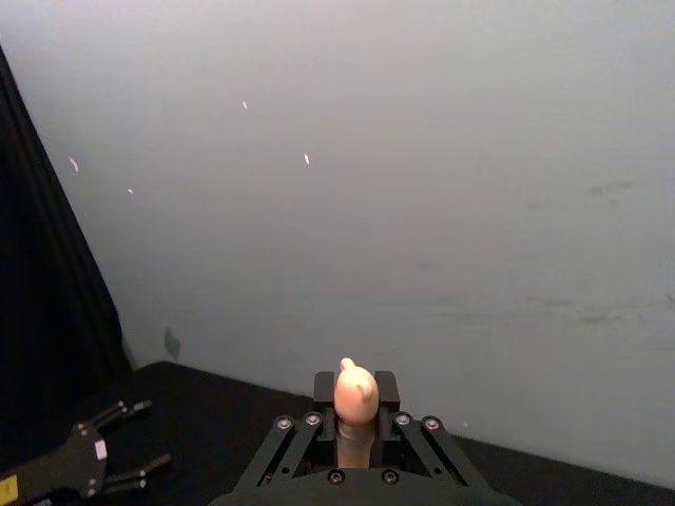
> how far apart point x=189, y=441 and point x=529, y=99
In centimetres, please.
61.1 centimetres
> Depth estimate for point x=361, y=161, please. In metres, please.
0.456 metres
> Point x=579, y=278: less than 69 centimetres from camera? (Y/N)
Y
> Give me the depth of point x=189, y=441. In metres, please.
0.606 metres
